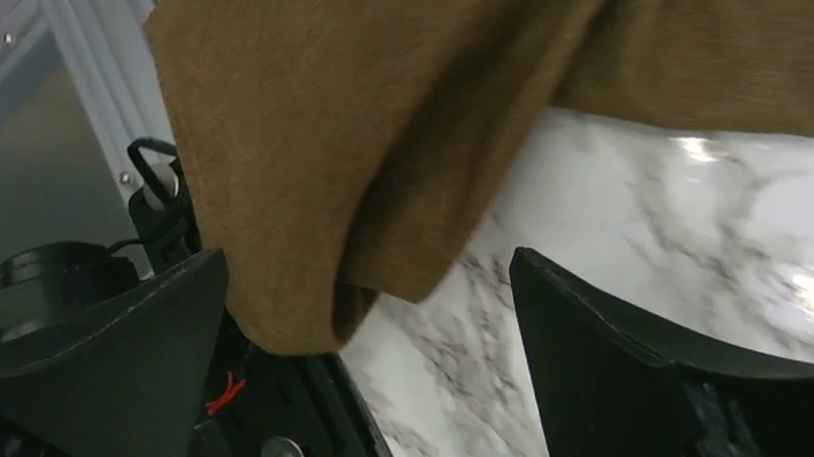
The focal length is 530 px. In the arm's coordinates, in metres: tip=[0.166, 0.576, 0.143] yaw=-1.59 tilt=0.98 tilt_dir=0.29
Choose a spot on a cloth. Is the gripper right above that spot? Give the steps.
Cloth: pixel (365, 40)
Spot straight below the gripper: (449, 245)
Error right in the picture ≈ -0.034 m
Error up in the picture ≈ 0.087 m
Picture right, in the arm's axes = (cos(yaw), sin(yaw)) = (cos(-1.59), sin(-1.59)) = (-0.019, -1.000)
Picture up, in the arm's axes = (-sin(yaw), cos(yaw)) = (1.000, -0.019)
Move = error right × picture right + error up × picture up = -0.034 × (-0.019, -1.000) + 0.087 × (1.000, -0.019) = (0.088, 0.032) m
Goal = tip + move = (0.166, 0.576) + (0.088, 0.032) = (0.254, 0.608) m
Length of the move = √(0.088² + 0.032²) = 0.094 m
Lined up (within 0.02 m)? 0.094 ≥ 0.02, so no
